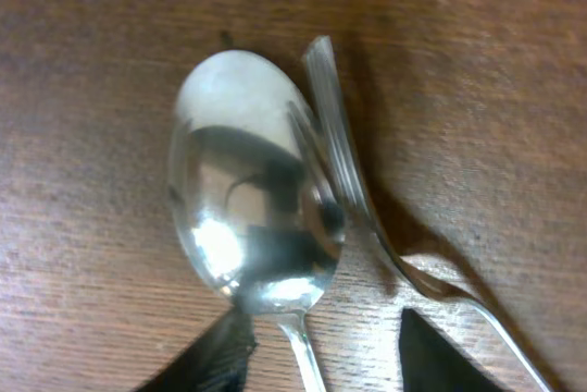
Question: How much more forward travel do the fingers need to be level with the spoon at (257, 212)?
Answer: Around 0.006m.

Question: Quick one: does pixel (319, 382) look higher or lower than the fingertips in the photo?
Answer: Lower.

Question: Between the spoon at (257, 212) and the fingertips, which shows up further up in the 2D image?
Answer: The spoon at (257, 212).

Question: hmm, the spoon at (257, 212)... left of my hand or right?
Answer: Left.

